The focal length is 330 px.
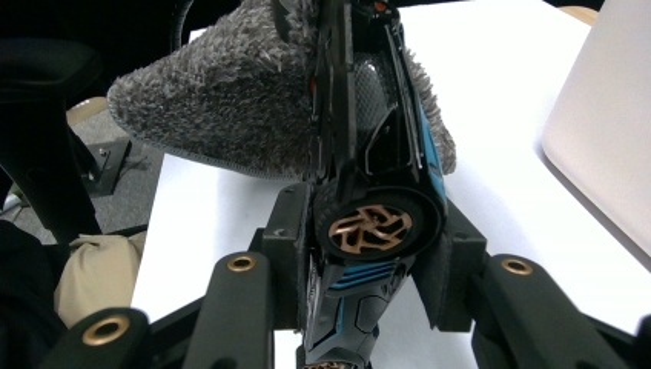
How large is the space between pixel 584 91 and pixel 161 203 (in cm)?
28.9

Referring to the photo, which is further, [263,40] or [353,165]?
[263,40]

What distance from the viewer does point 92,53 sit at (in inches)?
13.60

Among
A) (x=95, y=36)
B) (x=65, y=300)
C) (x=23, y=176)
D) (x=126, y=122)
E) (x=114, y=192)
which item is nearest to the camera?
(x=126, y=122)

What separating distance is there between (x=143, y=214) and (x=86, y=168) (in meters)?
0.319

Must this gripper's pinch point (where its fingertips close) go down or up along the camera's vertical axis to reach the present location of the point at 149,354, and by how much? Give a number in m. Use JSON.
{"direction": "down", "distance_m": 0.022}

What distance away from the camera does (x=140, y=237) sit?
36.4 cm

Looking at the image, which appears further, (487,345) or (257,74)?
(257,74)

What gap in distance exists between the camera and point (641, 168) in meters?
0.182

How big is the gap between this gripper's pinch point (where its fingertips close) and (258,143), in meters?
0.080

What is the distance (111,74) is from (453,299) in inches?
54.92

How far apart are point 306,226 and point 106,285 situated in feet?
0.992

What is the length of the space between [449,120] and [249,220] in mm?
193

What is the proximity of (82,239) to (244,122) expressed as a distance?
11.84 inches

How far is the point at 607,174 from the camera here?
202 millimetres

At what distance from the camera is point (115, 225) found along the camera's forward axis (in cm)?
106.8

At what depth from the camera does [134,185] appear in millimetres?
1192

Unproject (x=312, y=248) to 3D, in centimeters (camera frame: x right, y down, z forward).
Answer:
(-0.3, 1.6, 8.6)

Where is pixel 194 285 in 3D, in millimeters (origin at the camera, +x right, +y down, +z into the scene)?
(-77, 59, 195)

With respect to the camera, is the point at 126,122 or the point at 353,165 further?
the point at 126,122

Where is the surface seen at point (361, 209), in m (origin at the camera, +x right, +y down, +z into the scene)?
(0.008, 0.005, 0.071)

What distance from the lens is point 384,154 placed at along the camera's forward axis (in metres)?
0.070

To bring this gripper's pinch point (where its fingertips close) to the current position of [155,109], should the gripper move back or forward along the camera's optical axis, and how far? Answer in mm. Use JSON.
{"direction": "forward", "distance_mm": 31}

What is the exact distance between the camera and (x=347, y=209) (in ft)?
0.230

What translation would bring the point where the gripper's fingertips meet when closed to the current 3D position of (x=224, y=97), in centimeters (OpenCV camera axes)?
(-5.0, -4.3, 2.6)

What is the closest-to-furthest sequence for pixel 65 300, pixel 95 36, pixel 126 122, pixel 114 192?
pixel 126 122 < pixel 65 300 < pixel 95 36 < pixel 114 192

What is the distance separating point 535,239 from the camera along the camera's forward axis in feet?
0.682
